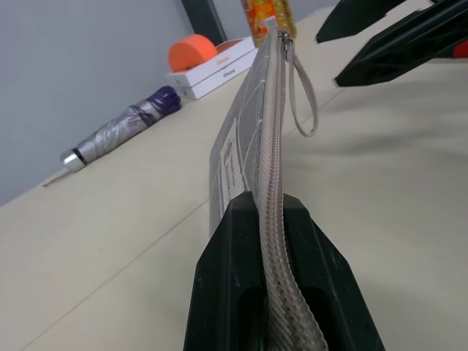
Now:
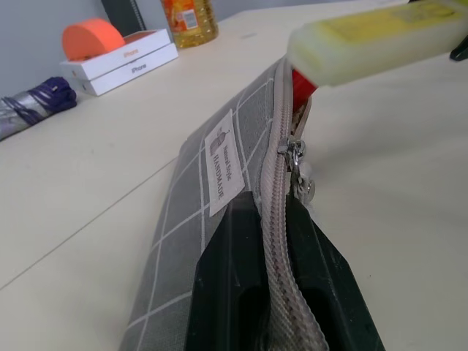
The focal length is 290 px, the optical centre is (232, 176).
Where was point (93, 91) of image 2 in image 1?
[193, 96]
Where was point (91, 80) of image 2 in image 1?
[192, 87]
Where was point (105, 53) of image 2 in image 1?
[202, 62]
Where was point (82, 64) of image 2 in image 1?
[186, 74]
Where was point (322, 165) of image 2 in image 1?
[412, 139]
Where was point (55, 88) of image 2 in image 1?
[166, 95]
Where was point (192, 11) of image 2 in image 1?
[273, 17]
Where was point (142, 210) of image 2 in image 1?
hidden
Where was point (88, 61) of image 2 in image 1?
[189, 70]
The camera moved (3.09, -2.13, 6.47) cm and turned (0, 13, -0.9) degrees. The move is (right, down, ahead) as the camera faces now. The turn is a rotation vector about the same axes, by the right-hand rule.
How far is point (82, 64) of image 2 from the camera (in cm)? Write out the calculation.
Same point in image 1: (186, 74)
Lens distortion: small
With the camera's turn undone = (186, 74) rotated by (0, -13, 0.9) degrees = (117, 66)
Parallax in x = 117 - 82 = 35 px
Pixels from centre = 117 - 232 = -115 px
Depth = (focal length * move right - pixels from centre * move ahead) / parallax = (290 * 3.09 - (-115) * 6.47) / 35 = (896.1 - (-744.05)) / 35 = 1640.15 / 35 = 46.9 cm
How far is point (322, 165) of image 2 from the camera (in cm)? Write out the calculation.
Same point in image 1: (412, 139)
Lens distortion: small
With the camera's turn undone = (412, 139) rotated by (0, -13, 0.9) degrees = (331, 145)
Parallax in y = 145 - 165 = -20 px
Pixels from centre = 145 - 176 = -31 px
Depth = (focal length * move down - pixels from centre * move ahead) / parallax = (290 * (-2.13) - (-31) * 6.47) / (-20) = (-617.7 - (-200.57)) / (-20) = -417.13 / (-20) = 20.9 cm
